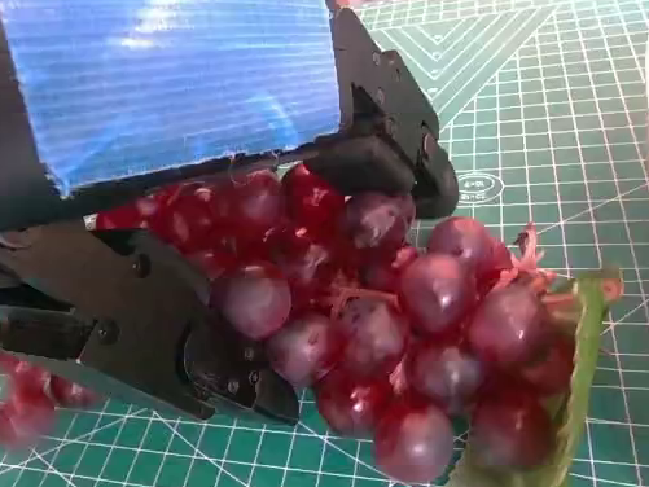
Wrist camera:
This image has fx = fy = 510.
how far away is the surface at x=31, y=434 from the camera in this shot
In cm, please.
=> Around 16.3 centimeters.
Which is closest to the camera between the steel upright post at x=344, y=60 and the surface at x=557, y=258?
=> No steel upright post visible.
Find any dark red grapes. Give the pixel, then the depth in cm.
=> x=378, y=316, 12.0 centimeters
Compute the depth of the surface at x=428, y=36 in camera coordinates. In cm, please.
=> Around 28.8 centimeters.
